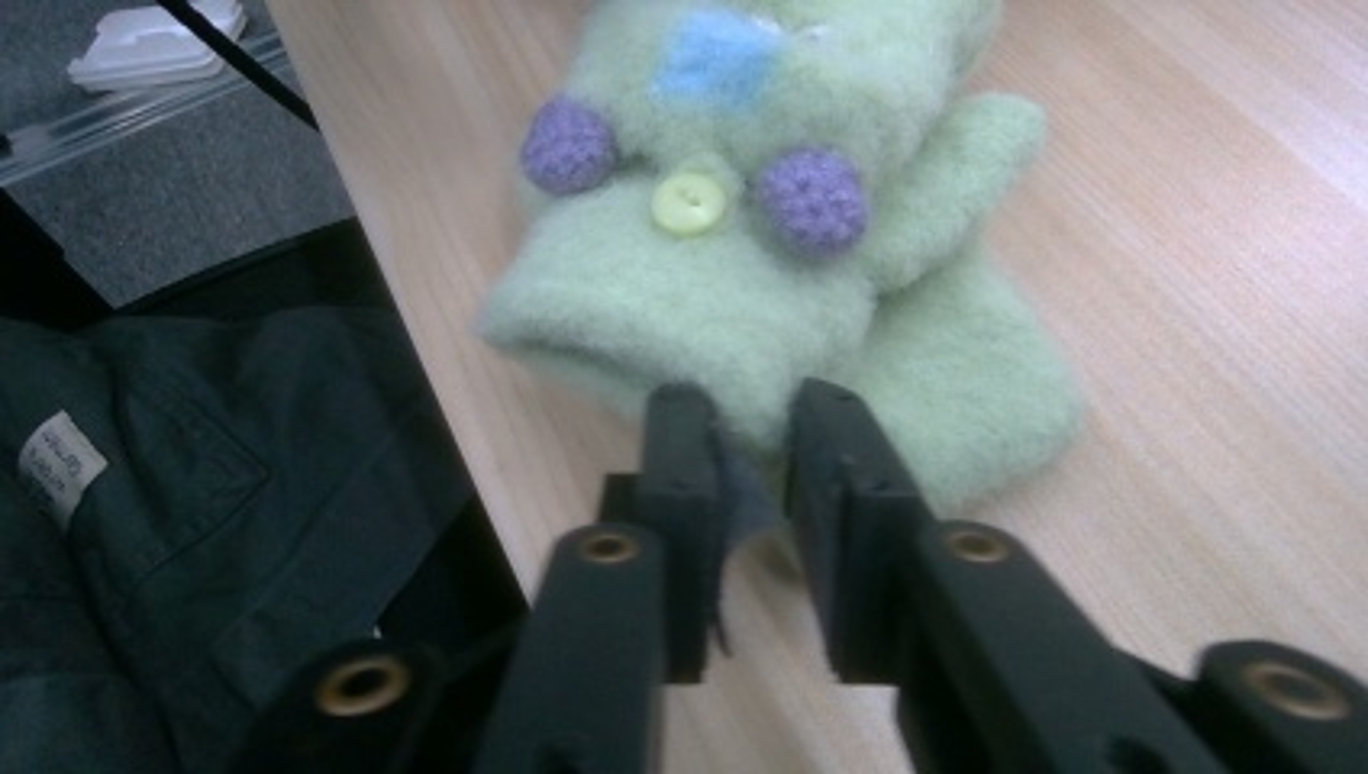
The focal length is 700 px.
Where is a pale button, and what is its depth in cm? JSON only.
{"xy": [692, 198], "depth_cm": 11.1}
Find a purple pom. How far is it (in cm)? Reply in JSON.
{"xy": [572, 143], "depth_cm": 11.7}
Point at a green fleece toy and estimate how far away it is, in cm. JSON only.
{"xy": [766, 169], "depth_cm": 11.0}
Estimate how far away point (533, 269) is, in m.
0.112
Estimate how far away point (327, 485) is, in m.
0.235
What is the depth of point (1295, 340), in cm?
13.8
